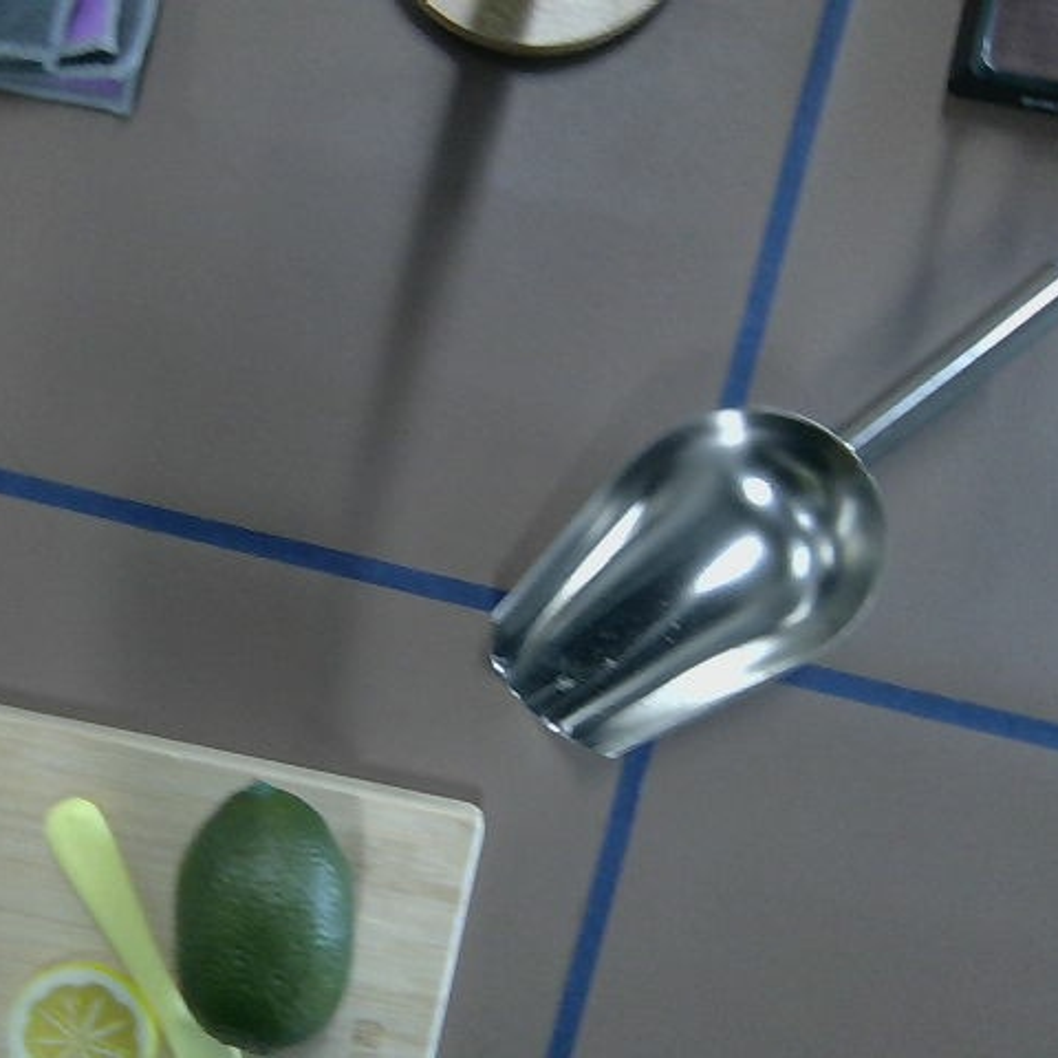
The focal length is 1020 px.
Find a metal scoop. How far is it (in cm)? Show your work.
Location: (697, 571)
Opposite edges: (733, 409), (878, 575)
Apparent span = sqrt((878 - 733)^2 + (575 - 409)^2) = 220 px
Real span: about 7.7 cm
Distance = focal length * real span / apparent span = 1020 * 7.7 / 220 = 35.7 cm
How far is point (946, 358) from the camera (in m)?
0.35
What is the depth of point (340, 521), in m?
0.41
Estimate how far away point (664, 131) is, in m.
0.40
